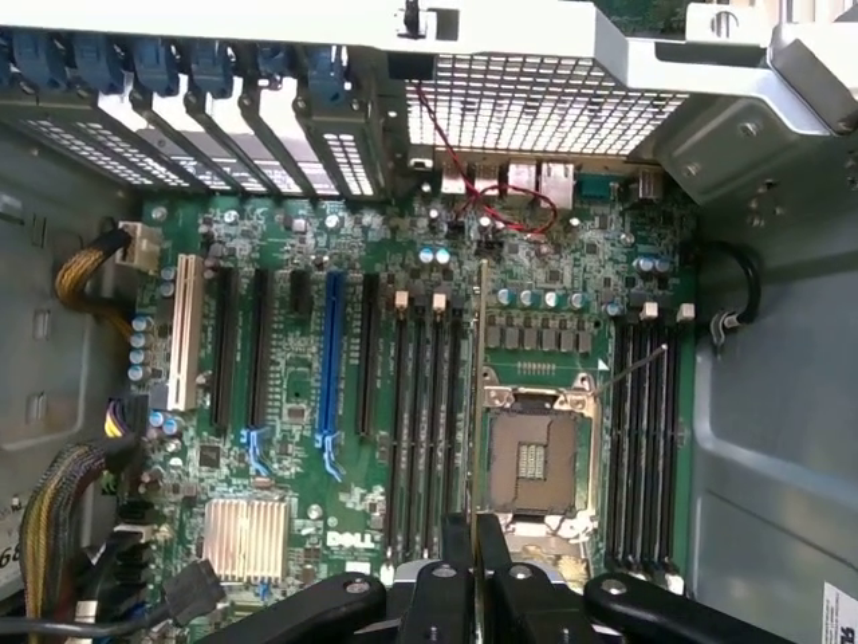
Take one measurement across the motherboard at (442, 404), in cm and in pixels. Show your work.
Physical size ~ 30.8 cm
Edge pixels: (149, 420), (691, 391)
Size in the image = sqrt((691 - 149)**2 + (420 - 391)**2) = 543 px
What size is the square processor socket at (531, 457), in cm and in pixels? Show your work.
Physical size ~ 5.5 cm
Edge pixels: (530, 513), (533, 415)
Size in the image = sqrt((533 - 530)**2 + (513 - 415)**2) = 98 px
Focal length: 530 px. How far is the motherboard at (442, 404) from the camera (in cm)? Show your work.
Depth = focal length * physical size / size in the image = 530 * 30.8 / 543 = 30.1 cm
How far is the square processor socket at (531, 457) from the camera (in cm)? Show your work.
Depth = focal length * physical size / size in the image = 530 * 5.5 / 98 = 29.7 cm
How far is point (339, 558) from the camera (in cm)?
29.9
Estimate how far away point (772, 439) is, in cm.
23.8
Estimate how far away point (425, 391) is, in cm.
30.1
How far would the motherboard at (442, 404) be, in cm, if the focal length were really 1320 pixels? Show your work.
Depth = focal length * physical size / size in the image = 1320 * 30.8 / 543 = 74.9 cm
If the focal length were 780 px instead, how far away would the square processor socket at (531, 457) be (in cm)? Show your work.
Depth = focal length * physical size / size in the image = 780 * 5.5 / 98 = 43.8 cm
